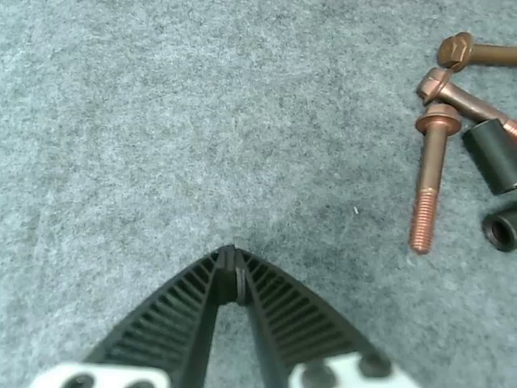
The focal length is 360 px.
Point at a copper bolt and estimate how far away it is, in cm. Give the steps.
Pixel: (440, 121)
Endpoints: (409, 238), (443, 104)
Apparent span = √((443 − 409)² + (238 − 104)²) = 138 px
Actual span ≈ 6.9 cm
Depth = focal length × actual span / apparent span = 360 × 6.9 / 138 = 18.0 cm
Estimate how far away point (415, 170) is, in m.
0.186
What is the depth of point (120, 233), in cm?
17.0
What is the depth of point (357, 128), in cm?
19.4
